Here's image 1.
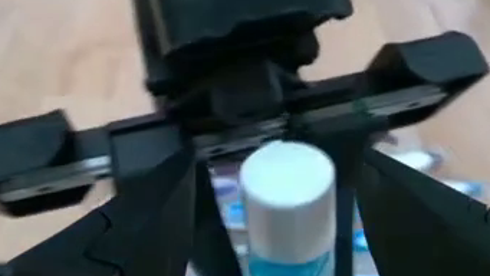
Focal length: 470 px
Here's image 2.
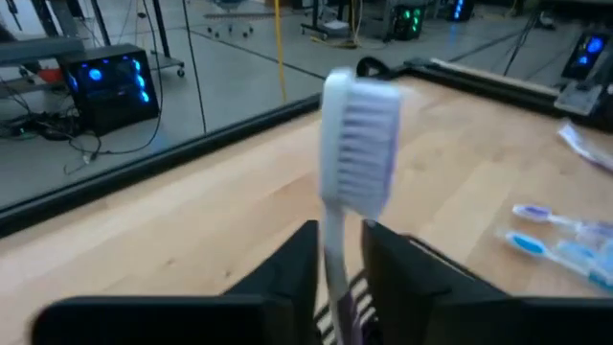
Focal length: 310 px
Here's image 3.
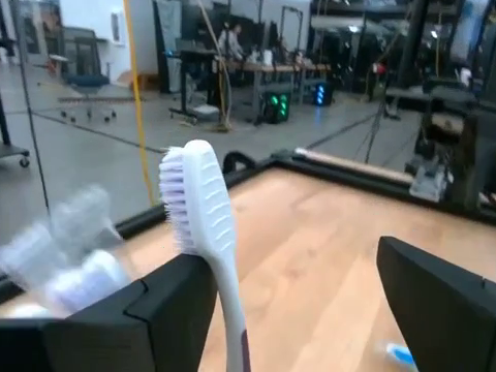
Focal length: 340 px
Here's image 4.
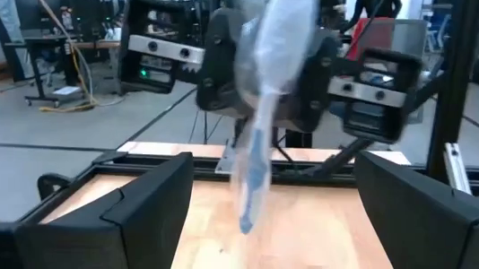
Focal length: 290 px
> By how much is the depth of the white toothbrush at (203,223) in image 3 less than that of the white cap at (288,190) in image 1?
21 millimeters
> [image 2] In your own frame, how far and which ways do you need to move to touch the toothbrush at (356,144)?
right: 3 millimeters, up: 34 millimeters and back: 12 millimeters
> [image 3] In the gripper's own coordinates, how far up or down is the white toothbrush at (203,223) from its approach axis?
up: 16 millimeters
